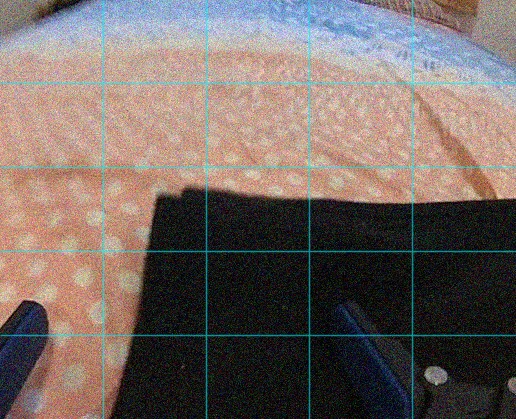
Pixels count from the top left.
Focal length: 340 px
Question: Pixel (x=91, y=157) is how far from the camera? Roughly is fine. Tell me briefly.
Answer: Pixel (x=91, y=157) sits 18cm from the camera.

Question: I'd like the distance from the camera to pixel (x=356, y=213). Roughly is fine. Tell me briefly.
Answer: In camera coordinates, pixel (x=356, y=213) has a depth of 16cm.

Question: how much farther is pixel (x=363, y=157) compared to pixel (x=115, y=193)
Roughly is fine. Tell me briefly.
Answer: The additional distance from the camera to pixel (x=363, y=157), beyond pixel (x=115, y=193), is 6cm.

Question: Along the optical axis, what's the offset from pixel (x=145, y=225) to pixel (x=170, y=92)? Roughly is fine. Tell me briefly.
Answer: The extra depth of pixel (x=170, y=92) over pixel (x=145, y=225) is 13cm.

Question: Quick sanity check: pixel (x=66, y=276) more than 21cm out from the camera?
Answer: Nope

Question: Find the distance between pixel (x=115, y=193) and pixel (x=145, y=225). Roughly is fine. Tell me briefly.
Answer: The distance from pixel (x=115, y=193) to pixel (x=145, y=225) is 3cm.

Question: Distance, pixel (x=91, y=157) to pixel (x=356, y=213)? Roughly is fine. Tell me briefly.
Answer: Measured in 3D, the distance from pixel (x=91, y=157) to pixel (x=356, y=213) is 15cm.

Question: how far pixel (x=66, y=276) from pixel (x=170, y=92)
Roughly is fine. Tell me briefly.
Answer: The segment joining pixel (x=66, y=276) and pixel (x=170, y=92) has a length of 20cm.

